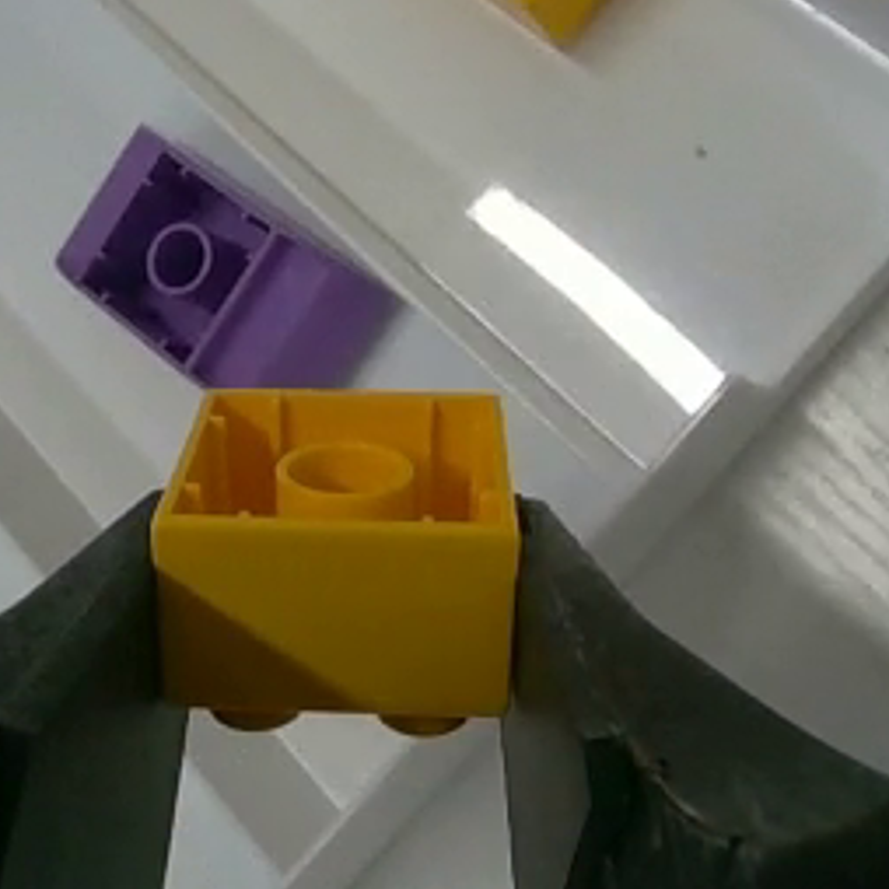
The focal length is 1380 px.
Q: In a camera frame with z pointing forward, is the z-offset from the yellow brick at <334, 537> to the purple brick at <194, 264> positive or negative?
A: Positive
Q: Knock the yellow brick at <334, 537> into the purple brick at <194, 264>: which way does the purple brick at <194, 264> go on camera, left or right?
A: Left
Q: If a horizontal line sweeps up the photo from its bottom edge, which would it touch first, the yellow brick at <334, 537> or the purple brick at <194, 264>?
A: The yellow brick
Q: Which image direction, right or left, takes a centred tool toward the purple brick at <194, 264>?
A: Left
